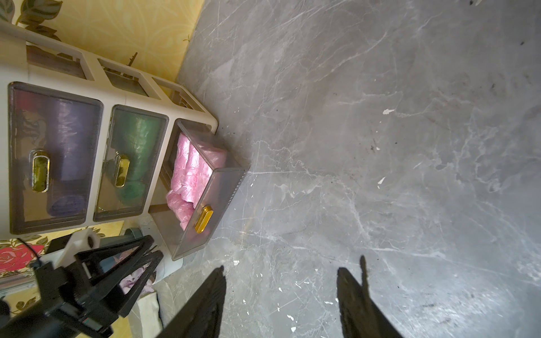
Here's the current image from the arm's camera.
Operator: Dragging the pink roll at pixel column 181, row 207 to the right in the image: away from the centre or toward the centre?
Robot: toward the centre
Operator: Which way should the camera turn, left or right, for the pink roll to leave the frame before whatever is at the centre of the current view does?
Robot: right
